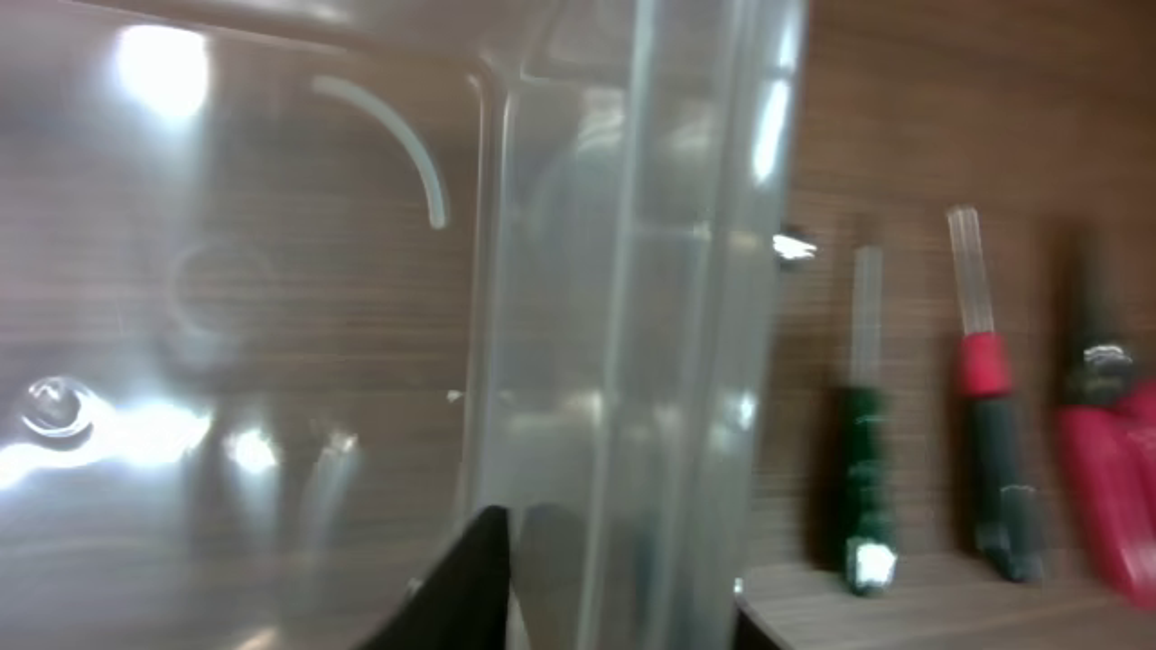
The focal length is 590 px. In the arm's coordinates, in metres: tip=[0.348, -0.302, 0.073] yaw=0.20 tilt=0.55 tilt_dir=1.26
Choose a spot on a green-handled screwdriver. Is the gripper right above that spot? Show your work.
Green-handled screwdriver: pixel (864, 535)
Spot straight below the gripper: (495, 443)
Error right in the picture ~ 0.126 m
Error up in the picture ~ -0.036 m
Picture right, in the arm's axes = (cos(yaw), sin(yaw)) = (cos(0.20), sin(0.20)) = (0.980, 0.199)
Picture up, in the arm's axes = (-sin(yaw), cos(yaw)) = (-0.199, 0.980)
Move = error right * picture right + error up * picture up = 0.126 * (0.980, 0.199) + (-0.036) * (-0.199, 0.980) = (0.131, -0.010) m
Goal = tip + move = (0.348, -0.302) + (0.131, -0.010) = (0.479, -0.312) m
Distance to move = sqrt(0.131**2 + (-0.010)**2) = 0.131 m
Lined up (within 0.02 m)? 0.131 >= 0.02, so no
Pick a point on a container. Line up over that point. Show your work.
Container: pixel (391, 219)
Spot straight below the gripper: (495, 443)
Error right in the picture ~ -0.031 m
Error up in the picture ~ 0.065 m
Picture right, in the arm's axes = (cos(yaw), sin(yaw)) = (cos(0.20), sin(0.20)) = (0.980, 0.199)
Picture up, in the arm's axes = (-sin(yaw), cos(yaw)) = (-0.199, 0.980)
Move = error right * picture right + error up * picture up = -0.031 * (0.980, 0.199) + 0.065 * (-0.199, 0.980) = (-0.043, 0.058) m
Goal = tip + move = (0.348, -0.302) + (-0.043, 0.058) = (0.305, -0.244) m
Distance to move = sqrt((-0.043)**2 + 0.058**2) = 0.072 m
Lined up to begin with (within 0.02 m)? 0.072 >= 0.02, so no
